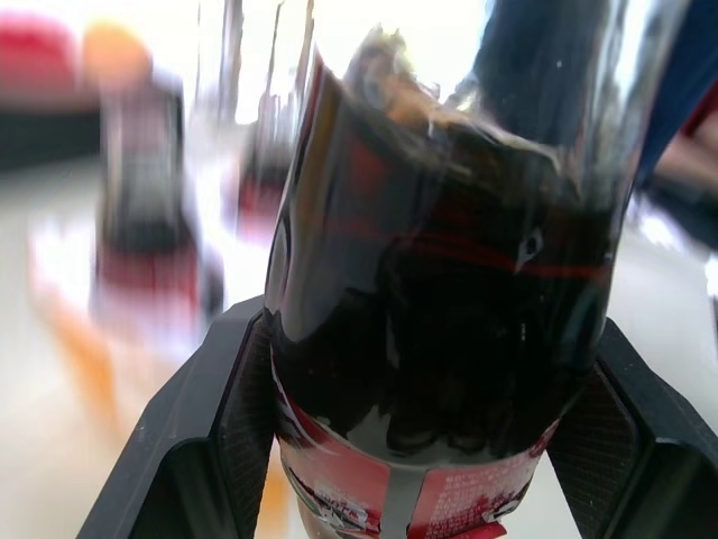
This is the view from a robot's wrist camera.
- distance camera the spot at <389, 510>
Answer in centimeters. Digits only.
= 6.7
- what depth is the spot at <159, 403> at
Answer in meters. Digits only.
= 0.063
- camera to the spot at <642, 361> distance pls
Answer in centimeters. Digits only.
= 6.9
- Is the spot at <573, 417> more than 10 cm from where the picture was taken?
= no
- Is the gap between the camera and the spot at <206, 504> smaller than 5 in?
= yes
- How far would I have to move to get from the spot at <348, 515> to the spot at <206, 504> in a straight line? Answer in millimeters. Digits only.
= 23
